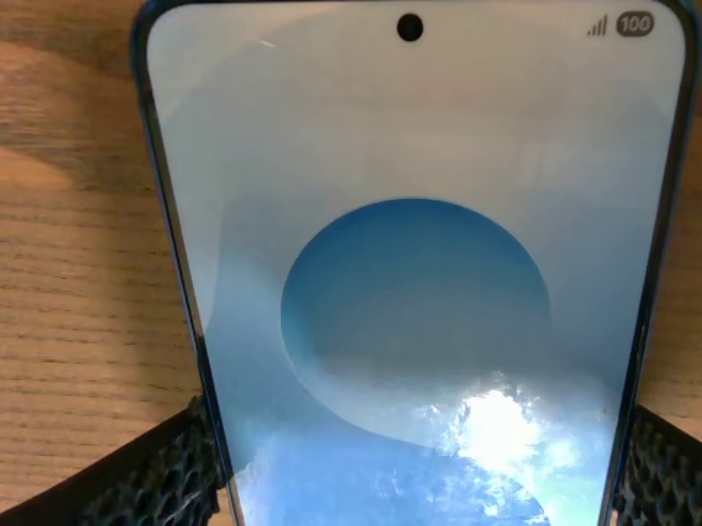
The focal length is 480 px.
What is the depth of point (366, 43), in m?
0.063
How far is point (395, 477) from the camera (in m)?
0.090
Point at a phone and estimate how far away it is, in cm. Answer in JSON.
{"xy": [417, 151], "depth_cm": 6.9}
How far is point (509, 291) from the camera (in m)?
0.077
